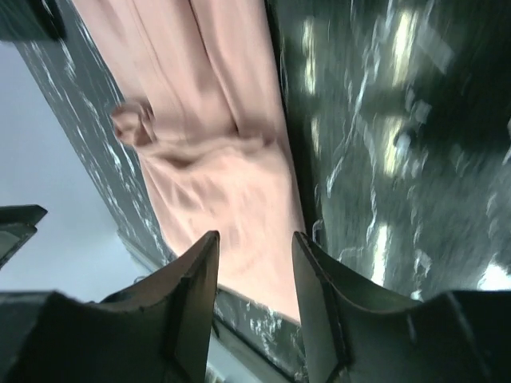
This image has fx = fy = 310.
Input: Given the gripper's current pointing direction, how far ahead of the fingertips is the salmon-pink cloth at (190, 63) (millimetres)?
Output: 105 mm
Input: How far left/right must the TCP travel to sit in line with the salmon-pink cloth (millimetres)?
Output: 40 mm to the left
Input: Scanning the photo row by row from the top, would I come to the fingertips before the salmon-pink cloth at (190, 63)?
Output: no
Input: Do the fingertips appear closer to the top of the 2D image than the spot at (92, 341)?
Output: yes
